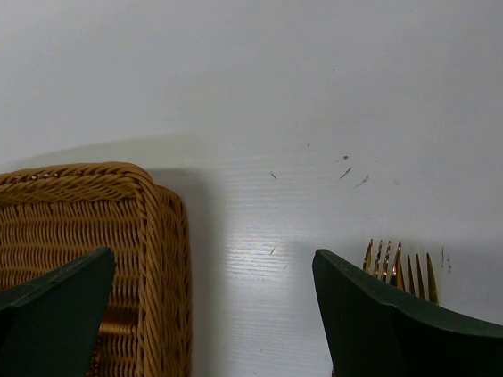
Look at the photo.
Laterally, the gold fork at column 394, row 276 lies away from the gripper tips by 120 mm right.
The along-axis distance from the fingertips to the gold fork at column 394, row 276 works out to 38 mm.
